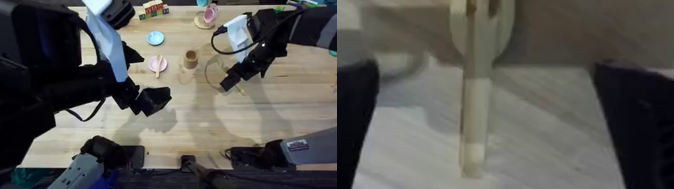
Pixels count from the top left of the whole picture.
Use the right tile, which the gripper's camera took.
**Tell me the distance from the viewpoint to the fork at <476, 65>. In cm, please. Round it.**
That's 20 centimeters.

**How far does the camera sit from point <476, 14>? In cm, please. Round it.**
Roughly 18 centimeters from the viewpoint.

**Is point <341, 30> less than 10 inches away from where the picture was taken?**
Yes.

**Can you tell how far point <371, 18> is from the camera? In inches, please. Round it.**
It's roughly 7 inches from the lens.

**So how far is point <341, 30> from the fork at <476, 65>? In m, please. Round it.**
I get 0.06 meters.

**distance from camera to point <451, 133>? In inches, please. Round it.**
Its depth is about 9 inches.

